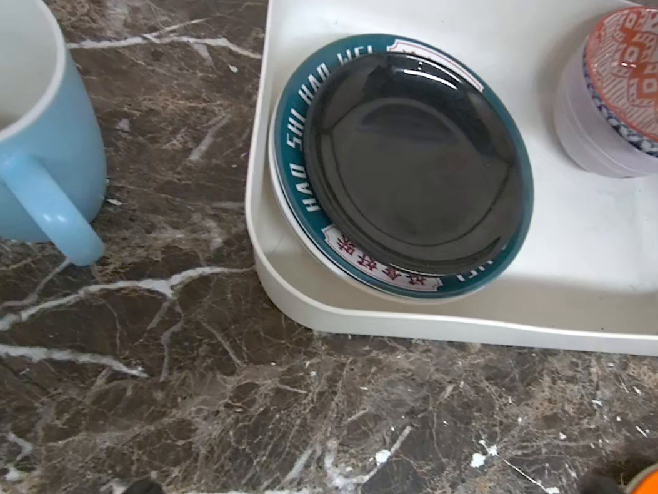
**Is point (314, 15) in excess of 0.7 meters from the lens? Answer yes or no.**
No

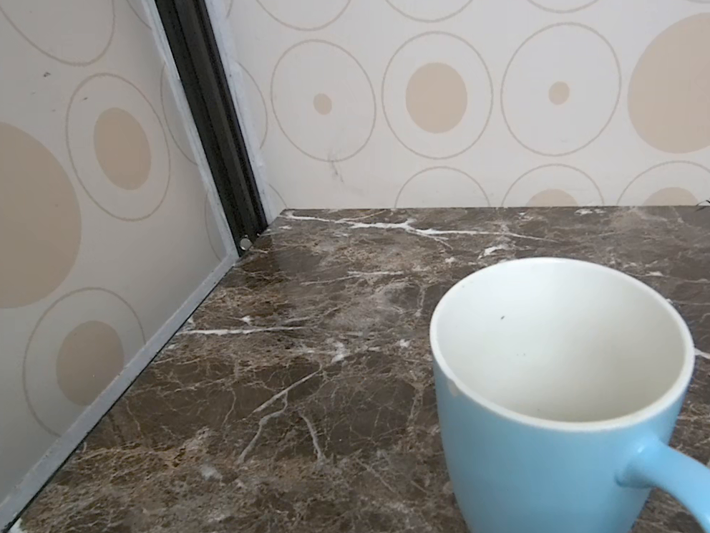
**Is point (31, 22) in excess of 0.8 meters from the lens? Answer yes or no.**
No

